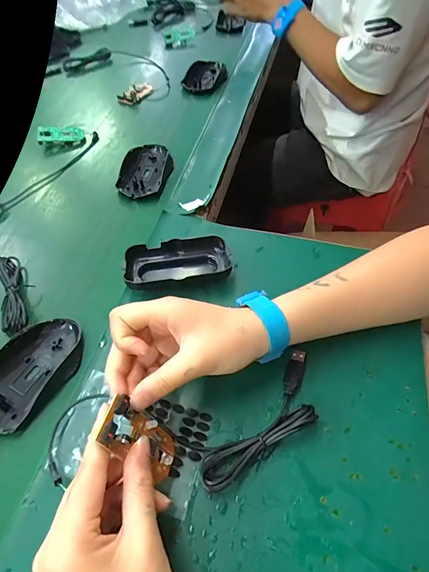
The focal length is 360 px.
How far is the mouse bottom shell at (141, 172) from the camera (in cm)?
50.1
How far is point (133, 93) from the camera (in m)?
0.633
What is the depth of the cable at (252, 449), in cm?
29.2
